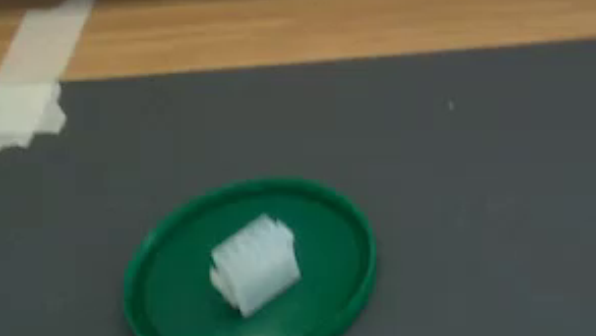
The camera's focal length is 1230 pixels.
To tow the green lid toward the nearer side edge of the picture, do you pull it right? no
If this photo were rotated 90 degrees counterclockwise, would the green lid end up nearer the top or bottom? bottom
